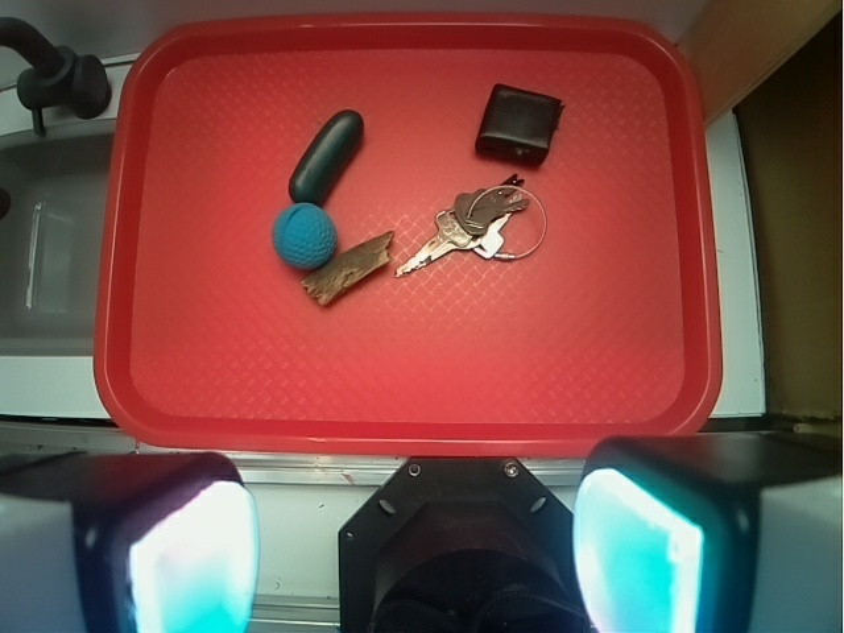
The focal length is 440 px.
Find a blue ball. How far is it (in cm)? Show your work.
Location: (303, 230)
Opposite edges: (281, 213), (327, 259)
Size in the image = sqrt((327 - 281)^2 + (259 - 213)^2) = 65 px
Real size ≈ 3.9 cm
Distance = focal length * real size / size in the image = 440 * 3.9 / 65 = 26.4 cm
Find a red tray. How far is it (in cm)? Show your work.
Location: (563, 348)
Opposite edges: (106, 231), (712, 237)
Size in the image = sqrt((712 - 106)^2 + (237 - 231)^2) = 606 px
Real size ≈ 41.5 cm
Distance = focal length * real size / size in the image = 440 * 41.5 / 606 = 30.1 cm
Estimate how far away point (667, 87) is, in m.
0.298
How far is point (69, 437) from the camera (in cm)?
29.8
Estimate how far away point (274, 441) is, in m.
0.277
